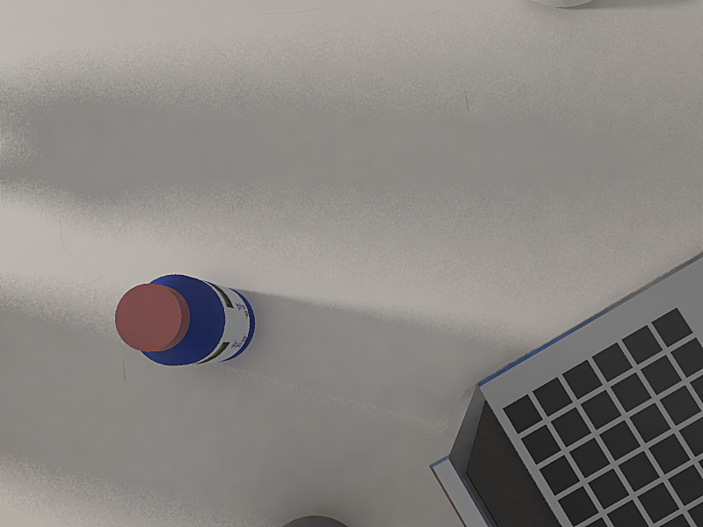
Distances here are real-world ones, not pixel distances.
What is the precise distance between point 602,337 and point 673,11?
7.82 inches

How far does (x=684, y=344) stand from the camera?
0.421 m

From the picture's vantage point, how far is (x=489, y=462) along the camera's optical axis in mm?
311

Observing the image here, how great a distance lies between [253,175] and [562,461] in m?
0.243

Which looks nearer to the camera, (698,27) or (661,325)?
(661,325)

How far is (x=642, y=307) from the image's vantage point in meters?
0.426

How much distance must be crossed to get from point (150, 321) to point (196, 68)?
0.200 metres

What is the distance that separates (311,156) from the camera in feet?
1.519

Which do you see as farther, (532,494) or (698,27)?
(698,27)

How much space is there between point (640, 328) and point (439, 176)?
142mm

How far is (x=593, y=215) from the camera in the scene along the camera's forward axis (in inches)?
17.53

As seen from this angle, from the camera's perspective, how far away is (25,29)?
0.487 metres

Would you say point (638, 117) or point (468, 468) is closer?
point (468, 468)

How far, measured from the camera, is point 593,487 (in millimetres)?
417

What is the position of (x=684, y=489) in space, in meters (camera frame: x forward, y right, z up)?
(0.414, 0.179, -0.122)

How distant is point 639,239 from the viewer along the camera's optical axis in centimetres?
44.2

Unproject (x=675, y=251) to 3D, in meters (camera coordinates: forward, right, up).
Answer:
(0.439, 0.185, 0.007)
